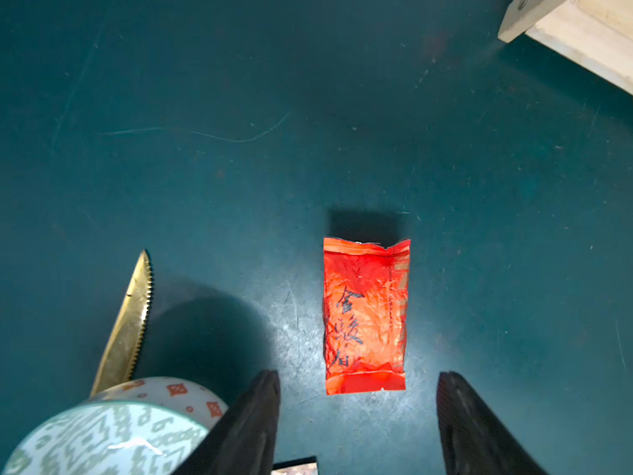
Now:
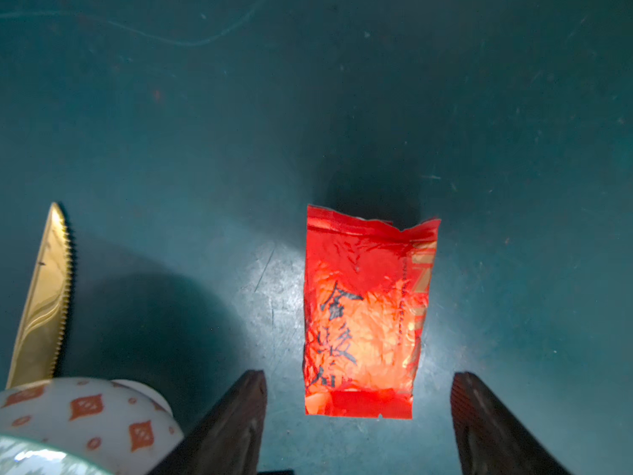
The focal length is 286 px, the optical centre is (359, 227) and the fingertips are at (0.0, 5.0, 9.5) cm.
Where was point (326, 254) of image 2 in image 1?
[337, 268]
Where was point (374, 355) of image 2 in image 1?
[374, 336]
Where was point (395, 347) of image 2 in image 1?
[388, 329]
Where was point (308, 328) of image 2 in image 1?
[327, 323]
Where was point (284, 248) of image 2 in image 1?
[305, 270]
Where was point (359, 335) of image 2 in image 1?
[363, 322]
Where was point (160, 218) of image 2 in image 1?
[217, 256]
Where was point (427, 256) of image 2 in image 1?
[405, 264]
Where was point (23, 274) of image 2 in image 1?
[114, 306]
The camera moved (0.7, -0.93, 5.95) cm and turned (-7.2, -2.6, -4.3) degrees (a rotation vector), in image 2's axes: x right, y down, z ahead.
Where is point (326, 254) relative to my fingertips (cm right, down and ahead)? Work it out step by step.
In image 1: (337, 268)
Lens distortion: small
Without the rotation = (337, 268) rotated by (7.2, 2.6, 4.3) degrees = (349, 230)
Shift in y = 230 - 254 = -24 px
Pixels from centre = 230 - 227 = 3 px
Depth = (focal length * move down - pixels from centre * move ahead) / shift = (286 * (-0.93) - 3 * 5.95) / (-24) = (-265.98 - 17.85) / (-24) = -283.83 / (-24) = 11.8 cm
Right of the camera = (x - centre x) * depth / focal length = (326 - 359) * 11.8 / 286 = -1.4 cm
Down from the camera = (y - centre y) * depth / focal length = (254 - 227) * 11.8 / 286 = 1.1 cm
From the fingertips = (right, down, depth) - fingertips = (-1.4, 1.1, 11.8) - (0.0, 5.0, 9.5) = (-1.4, -3.9, 2.3) cm
Would closing now pinch that exact spot? no
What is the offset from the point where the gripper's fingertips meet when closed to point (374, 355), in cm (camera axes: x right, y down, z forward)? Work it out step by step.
In image 1: (374, 336)
Lens distortion: small
Without the rotation = (374, 336) rotated by (7.2, 2.6, 4.3) degrees = (380, 298)
Shift in y = 298 - 355 = -57 px
Pixels from centre = 298 - 227 = 71 px
Depth = (focal length * move down - pixels from centre * move ahead) / shift = (286 * (-0.93) - 71 * 5.95) / (-57) = (-265.98 - 422.45) / (-57) = -688.43 / (-57) = 12.1 cm
Right of the camera ≈ 0.7 cm
Down from the camera ≈ 5.1 cm
From the fingertips = (right, down, depth) - fingertips = (0.7, 5.1, 12.1) - (0.0, 5.0, 9.5) = (0.7, 0.1, 2.6) cm
Would closing now pinch that exact spot? no
